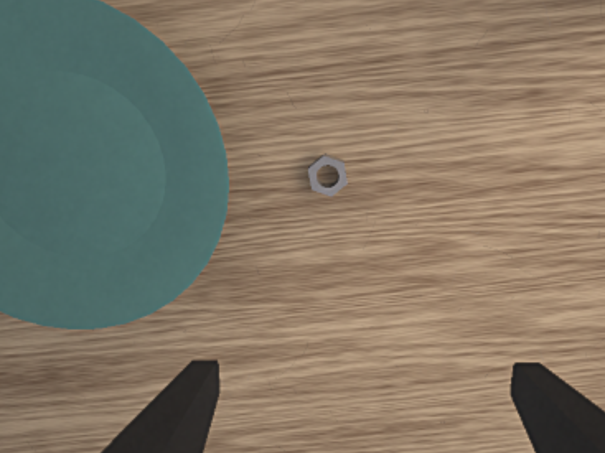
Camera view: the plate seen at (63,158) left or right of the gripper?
left
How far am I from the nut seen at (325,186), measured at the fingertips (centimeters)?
22.2
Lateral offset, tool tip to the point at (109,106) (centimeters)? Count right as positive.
-16.2
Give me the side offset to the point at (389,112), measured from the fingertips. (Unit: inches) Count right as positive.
+1.3
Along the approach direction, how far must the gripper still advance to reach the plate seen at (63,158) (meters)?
0.230
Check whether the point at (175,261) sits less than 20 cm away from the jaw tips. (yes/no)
No
